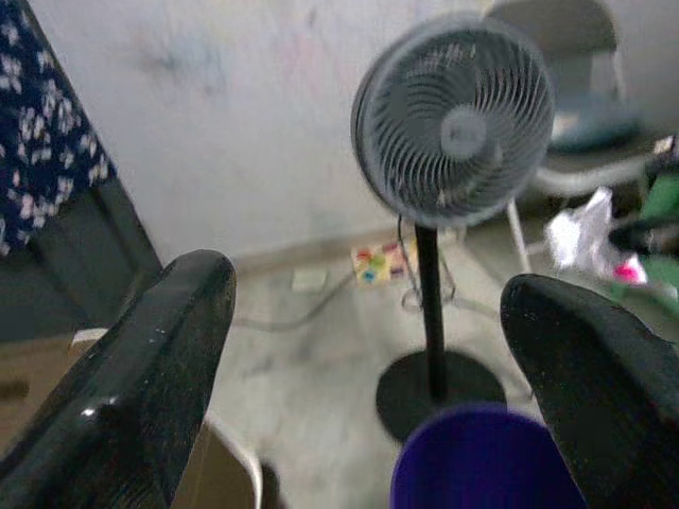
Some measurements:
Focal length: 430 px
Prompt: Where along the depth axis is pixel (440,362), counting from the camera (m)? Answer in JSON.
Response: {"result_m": 0.861}

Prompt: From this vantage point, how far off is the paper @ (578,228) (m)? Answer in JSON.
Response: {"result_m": 0.350}

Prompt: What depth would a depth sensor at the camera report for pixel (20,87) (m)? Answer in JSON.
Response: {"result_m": 0.829}

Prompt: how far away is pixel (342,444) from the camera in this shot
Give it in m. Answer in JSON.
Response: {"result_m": 0.895}

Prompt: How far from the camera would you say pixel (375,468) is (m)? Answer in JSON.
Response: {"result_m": 0.850}

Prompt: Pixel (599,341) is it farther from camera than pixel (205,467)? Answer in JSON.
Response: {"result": false}

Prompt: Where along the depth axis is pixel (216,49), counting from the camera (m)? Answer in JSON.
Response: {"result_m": 1.088}

